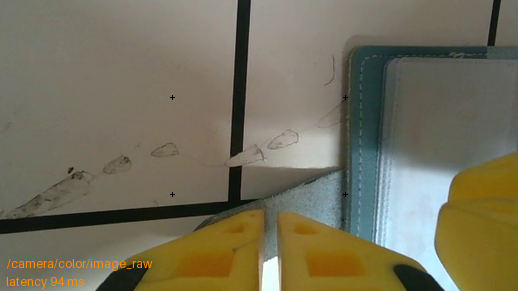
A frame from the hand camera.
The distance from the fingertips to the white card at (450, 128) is 75 millimeters.
